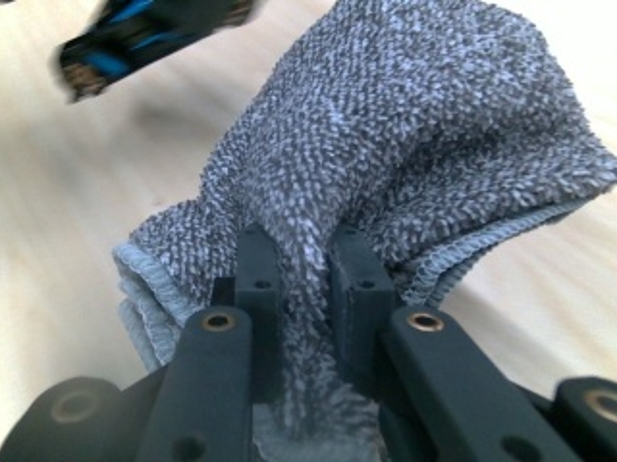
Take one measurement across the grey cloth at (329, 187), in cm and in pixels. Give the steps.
Real size ≈ 7.6 cm
Edge pixels: (245, 111), (447, 294)
Apparent size = √((447 − 245)² + (294 − 111)²) = 273 px
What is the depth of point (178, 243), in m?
0.104
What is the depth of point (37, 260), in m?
0.218
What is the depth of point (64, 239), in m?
0.223
